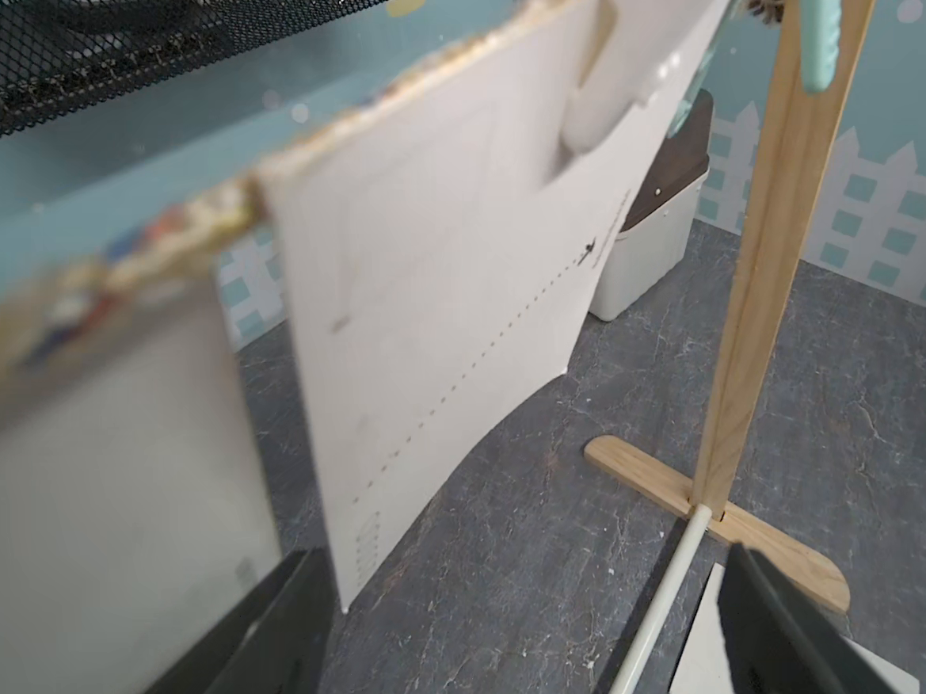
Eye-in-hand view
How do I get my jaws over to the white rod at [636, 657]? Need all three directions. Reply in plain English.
Should be 8.2 cm to the right, 30.3 cm down and 16.1 cm forward.

